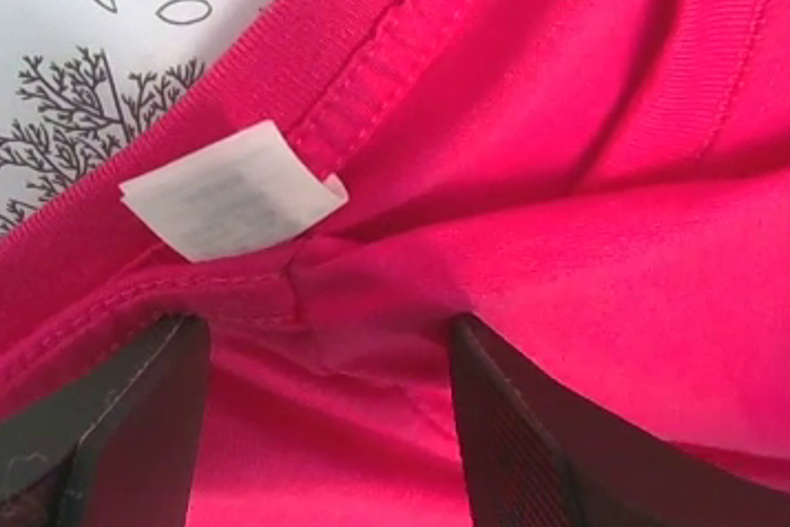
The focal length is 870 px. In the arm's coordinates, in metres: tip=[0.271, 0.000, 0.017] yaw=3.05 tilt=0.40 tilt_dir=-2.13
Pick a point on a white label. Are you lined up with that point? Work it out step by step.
White label: pixel (240, 195)
Where the gripper would land: (319, 332)
Gap right in the picture ≈ -0.013 m
Gap up in the picture ≈ 0.029 m
Picture right, in the arm's axes = (cos(yaw), sin(yaw)) = (cos(3.05), sin(3.05)) = (-0.996, 0.091)
Picture up, in the arm's axes = (-sin(yaw), cos(yaw)) = (-0.091, -0.996)
Move = gap right × picture right + gap up × picture up = -0.013 × (-0.996, 0.091) + 0.029 × (-0.091, -0.996) = (0.010, -0.030) m
Goal = tip + move = (0.271, 0.000) + (0.010, -0.030) = (0.281, -0.030) m
Distance to move = √(0.010² + (-0.030)²) = 0.032 m
Lined up (within 0.02 m)? 0.032 ≥ 0.02, so no
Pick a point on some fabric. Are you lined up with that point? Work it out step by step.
Fabric: pixel (671, 87)
Where the gripper would land: (319, 332)
Gap right in the picture ≈ 0.054 m
Gap up in the picture ≈ 0.042 m
Picture right, in the arm's axes = (cos(yaw), sin(yaw)) = (cos(3.05), sin(3.05)) = (-0.996, 0.091)
Picture up, in the arm's axes = (-sin(yaw), cos(yaw)) = (-0.091, -0.996)
Move = gap right × picture right + gap up × picture up = 0.054 × (-0.996, 0.091) + 0.042 × (-0.091, -0.996) = (-0.058, -0.037) m
Goal = tip + move = (0.271, 0.000) + (-0.058, -0.037) = (0.213, -0.037) m
Distance to move = √((-0.058)² + (-0.037)²) = 0.069 m
Lined up (within 0.02 m)? 0.069 ≥ 0.02, so no
